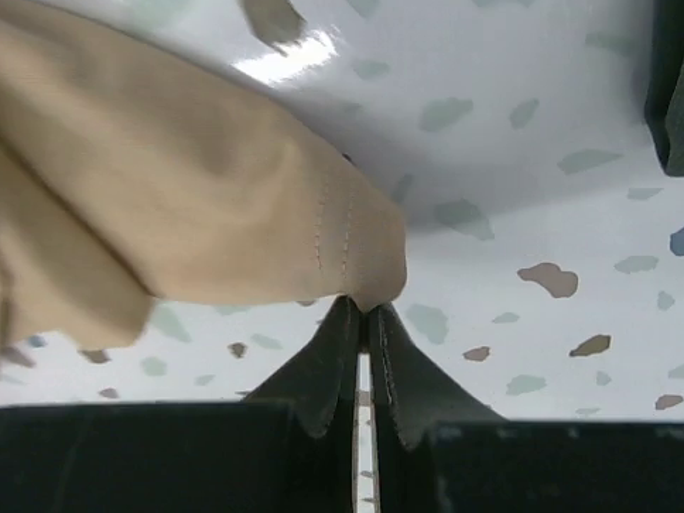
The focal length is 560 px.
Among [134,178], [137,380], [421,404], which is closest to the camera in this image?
[421,404]

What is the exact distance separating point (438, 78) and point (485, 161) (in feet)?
0.086

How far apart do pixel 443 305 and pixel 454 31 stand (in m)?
0.090

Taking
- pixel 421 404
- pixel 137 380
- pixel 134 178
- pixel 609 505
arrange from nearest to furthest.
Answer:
pixel 609 505 < pixel 421 404 < pixel 134 178 < pixel 137 380

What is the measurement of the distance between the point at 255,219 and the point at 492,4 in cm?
7.9

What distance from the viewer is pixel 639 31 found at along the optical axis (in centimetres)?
11.3

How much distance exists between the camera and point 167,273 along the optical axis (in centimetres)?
18.0

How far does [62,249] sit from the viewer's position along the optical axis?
166mm

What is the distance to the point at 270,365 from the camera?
21.9 cm

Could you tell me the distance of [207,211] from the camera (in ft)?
0.497

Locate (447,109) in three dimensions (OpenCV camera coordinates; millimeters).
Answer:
(26, -36, 133)

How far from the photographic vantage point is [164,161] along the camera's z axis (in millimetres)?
138

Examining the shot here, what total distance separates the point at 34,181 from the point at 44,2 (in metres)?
0.049

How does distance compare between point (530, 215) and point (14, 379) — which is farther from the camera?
point (14, 379)

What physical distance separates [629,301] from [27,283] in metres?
0.182

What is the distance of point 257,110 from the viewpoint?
5.35 inches

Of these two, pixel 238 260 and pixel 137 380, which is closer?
pixel 238 260

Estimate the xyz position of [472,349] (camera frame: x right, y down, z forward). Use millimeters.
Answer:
(46, 33, 195)

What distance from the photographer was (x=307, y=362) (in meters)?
0.099

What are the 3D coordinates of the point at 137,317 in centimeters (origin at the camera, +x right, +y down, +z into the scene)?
(-6.8, 2.0, 19.0)

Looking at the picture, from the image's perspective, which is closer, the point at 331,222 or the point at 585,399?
the point at 331,222

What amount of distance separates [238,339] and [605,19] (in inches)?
6.24

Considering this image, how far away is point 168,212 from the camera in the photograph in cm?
15.8
